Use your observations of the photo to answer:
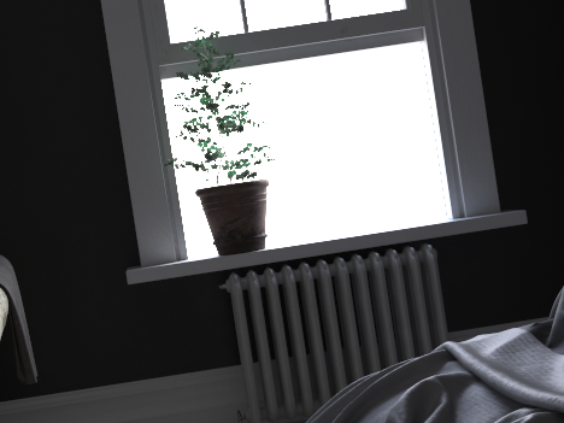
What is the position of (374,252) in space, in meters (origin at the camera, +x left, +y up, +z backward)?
(-0.45, -0.20, -5.30)

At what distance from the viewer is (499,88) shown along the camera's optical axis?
5.67 meters

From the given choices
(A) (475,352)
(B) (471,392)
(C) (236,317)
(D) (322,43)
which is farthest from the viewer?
(D) (322,43)

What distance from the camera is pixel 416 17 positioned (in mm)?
5509

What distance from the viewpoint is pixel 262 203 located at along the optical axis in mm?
5269

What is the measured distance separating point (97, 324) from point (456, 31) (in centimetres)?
236

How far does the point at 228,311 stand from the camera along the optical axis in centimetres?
551

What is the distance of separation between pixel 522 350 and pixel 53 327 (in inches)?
126

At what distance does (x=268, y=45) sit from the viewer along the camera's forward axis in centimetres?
542

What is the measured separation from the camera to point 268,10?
5.44 m

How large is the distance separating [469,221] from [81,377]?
2.11m

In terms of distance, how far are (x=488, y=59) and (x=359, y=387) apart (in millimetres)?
3106

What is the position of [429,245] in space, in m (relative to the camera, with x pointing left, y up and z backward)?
(-0.71, -0.16, -5.27)

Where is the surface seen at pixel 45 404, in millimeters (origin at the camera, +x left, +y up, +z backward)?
(1210, -988, -5383)

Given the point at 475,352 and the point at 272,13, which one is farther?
the point at 272,13

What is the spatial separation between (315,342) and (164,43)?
1.67 m

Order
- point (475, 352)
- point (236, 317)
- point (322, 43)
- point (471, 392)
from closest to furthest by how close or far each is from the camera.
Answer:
point (471, 392) → point (475, 352) → point (236, 317) → point (322, 43)

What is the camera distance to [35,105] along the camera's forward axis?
17.7ft

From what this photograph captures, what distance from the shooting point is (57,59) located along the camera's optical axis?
17.7ft

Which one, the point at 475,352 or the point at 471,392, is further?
the point at 475,352

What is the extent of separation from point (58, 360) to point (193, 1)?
6.42 ft

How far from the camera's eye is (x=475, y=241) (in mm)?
5664

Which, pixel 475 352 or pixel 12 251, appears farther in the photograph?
pixel 12 251
